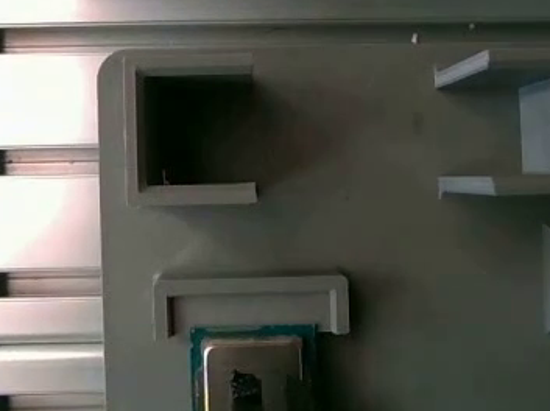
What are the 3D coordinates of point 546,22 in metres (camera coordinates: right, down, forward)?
(0.091, -0.062, 0.208)

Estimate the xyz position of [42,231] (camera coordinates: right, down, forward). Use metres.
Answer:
(-0.076, 0.008, 0.198)

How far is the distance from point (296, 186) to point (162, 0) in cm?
7.5

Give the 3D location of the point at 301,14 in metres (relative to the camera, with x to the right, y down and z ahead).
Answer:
(0.009, -0.063, 0.200)

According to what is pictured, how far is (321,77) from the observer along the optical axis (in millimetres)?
195

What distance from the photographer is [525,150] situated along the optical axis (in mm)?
200

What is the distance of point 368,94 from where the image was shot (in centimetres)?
19.7

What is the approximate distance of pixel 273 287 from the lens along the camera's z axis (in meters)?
0.186

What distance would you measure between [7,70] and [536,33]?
0.580 feet

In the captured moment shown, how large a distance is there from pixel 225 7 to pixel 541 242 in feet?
0.419

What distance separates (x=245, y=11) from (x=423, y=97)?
6.4 cm

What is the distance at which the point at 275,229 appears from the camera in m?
0.197

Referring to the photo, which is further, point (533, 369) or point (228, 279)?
point (533, 369)

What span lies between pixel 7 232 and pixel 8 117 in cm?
3.8

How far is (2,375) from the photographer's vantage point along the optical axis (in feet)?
0.655

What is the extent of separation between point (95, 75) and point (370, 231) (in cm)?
10.2

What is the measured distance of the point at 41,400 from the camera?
20.3 cm

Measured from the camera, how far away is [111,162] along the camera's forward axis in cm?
19.2

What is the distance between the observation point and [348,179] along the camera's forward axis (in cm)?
19.8
